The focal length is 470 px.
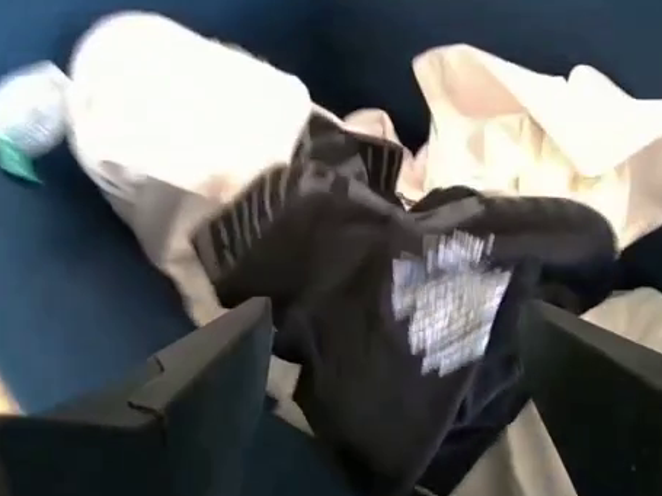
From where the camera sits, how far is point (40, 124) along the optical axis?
0.820 feet

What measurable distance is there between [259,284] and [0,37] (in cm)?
18.0

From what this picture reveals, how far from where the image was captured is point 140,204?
222 mm

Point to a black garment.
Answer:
[429,310]

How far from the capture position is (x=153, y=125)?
20.9 cm

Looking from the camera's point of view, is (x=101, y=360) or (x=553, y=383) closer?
(x=553, y=383)

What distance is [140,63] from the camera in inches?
8.32

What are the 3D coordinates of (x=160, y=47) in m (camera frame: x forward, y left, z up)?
(0.215, 0.076, 0.090)

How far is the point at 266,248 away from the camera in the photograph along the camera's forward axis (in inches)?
6.90

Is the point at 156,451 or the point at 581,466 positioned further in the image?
the point at 581,466

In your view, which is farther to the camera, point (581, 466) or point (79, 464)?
point (581, 466)

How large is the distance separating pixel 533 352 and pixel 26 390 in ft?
0.443

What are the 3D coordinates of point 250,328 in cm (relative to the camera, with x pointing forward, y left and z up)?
(9.1, 1.5, -1.5)

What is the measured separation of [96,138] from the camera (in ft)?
0.668

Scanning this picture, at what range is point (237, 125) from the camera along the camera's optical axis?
21.6cm

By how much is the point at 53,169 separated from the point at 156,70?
0.310 ft

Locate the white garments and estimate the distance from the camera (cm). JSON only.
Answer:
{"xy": [182, 101], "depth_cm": 21.4}

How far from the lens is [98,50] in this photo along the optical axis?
20.8 cm

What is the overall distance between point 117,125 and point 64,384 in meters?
0.110
